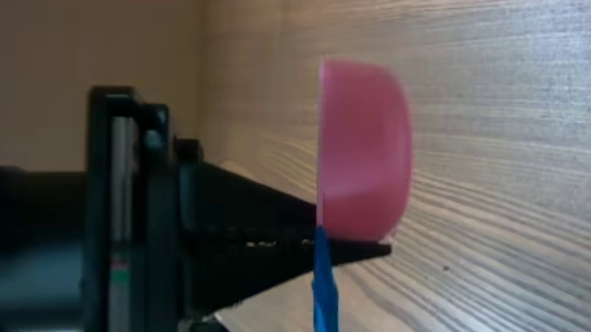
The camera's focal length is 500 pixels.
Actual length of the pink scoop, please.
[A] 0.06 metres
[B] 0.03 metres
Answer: [A]
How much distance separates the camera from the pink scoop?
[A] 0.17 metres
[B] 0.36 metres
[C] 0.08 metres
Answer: [A]
